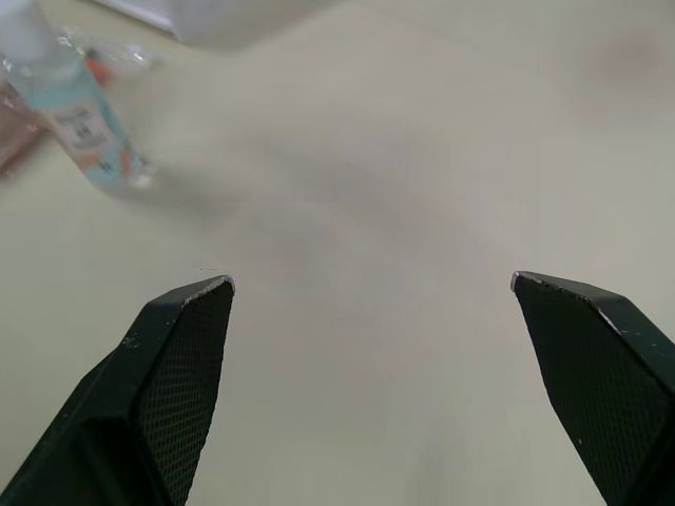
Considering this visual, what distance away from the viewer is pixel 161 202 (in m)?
0.228

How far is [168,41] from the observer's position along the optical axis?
0.309 meters

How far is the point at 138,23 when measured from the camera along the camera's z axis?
323mm

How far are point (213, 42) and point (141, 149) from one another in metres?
0.115

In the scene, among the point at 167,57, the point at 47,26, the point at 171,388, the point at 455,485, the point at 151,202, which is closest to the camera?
the point at 171,388

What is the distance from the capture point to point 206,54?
0.301 m

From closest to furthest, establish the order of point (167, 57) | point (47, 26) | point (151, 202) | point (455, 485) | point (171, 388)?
point (171, 388)
point (455, 485)
point (47, 26)
point (151, 202)
point (167, 57)

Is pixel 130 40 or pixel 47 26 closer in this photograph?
pixel 47 26

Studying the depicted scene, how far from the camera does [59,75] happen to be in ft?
0.564

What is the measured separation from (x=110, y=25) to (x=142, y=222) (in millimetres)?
203

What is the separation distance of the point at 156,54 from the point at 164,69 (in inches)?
0.79

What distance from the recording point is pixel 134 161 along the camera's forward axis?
23.4 cm

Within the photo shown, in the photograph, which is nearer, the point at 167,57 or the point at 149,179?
the point at 149,179

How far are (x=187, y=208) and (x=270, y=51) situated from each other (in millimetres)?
149

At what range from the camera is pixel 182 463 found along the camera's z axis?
68 mm

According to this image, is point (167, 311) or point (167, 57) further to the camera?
point (167, 57)

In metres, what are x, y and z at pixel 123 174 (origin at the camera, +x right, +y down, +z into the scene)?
(-0.121, -0.042, 0.231)

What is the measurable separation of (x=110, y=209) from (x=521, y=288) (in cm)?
21.4

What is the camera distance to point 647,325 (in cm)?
6.7

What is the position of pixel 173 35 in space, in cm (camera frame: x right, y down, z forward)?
(-12.5, -16.3, 31.2)

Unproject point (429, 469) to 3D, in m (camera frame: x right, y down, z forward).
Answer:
(0.025, 0.061, 0.113)

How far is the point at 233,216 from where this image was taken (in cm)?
22.2
